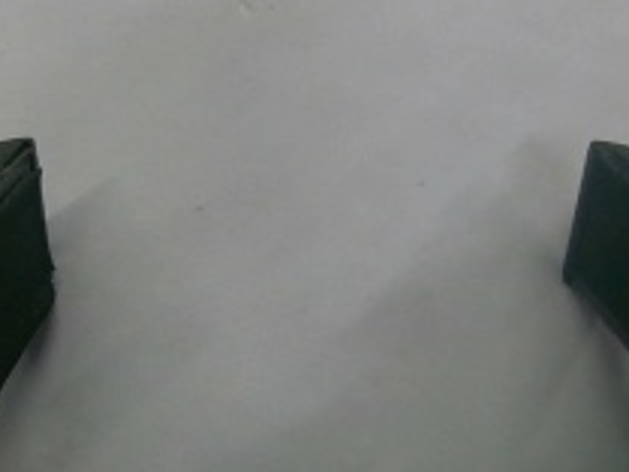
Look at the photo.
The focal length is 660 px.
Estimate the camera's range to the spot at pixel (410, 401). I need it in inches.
3.9 in.
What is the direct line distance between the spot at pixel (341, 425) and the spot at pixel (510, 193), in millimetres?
47 mm.
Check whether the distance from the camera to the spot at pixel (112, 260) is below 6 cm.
Nope.
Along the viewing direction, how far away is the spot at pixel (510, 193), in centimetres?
11.1 cm.
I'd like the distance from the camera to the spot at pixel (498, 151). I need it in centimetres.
11.3 cm.
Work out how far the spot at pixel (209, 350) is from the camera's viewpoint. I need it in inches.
3.9 in.
